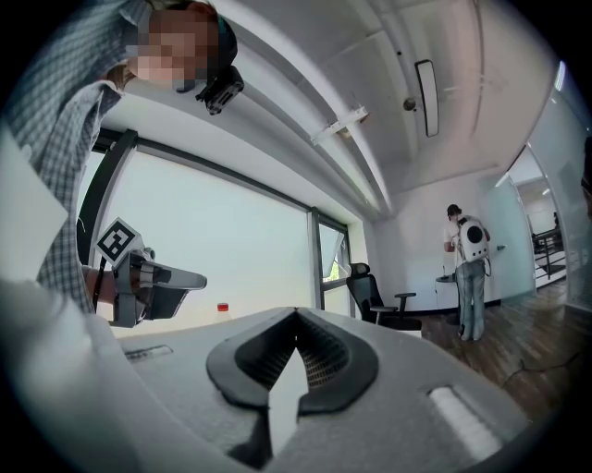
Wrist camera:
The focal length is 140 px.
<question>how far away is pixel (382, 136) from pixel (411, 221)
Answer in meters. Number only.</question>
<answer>1.63</answer>
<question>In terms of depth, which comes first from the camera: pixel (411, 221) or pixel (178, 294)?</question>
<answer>pixel (178, 294)</answer>
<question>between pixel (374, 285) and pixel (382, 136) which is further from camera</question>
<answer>pixel (382, 136)</answer>
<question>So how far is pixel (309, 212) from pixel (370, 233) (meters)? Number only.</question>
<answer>1.46</answer>
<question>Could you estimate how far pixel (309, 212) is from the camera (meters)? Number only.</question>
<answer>1.52</answer>
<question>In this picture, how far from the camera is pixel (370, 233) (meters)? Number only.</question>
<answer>2.34</answer>
